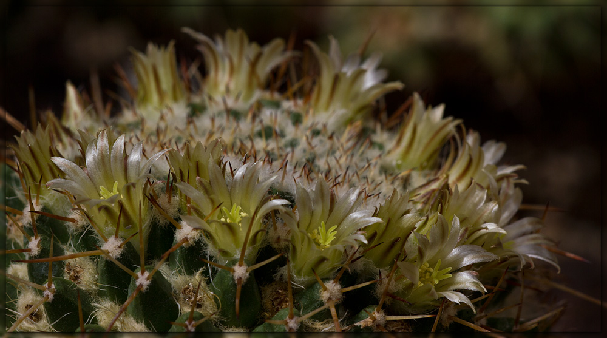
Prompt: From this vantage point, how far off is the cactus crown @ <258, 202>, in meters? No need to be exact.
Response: 0.12

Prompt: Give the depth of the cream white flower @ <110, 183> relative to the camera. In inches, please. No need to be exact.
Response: 5

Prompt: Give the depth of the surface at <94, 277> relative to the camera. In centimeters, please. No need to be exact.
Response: 12

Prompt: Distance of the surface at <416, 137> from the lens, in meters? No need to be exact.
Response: 0.16

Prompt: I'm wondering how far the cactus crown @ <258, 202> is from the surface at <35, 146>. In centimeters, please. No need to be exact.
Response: 4

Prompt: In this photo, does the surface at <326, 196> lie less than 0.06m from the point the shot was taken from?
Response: no

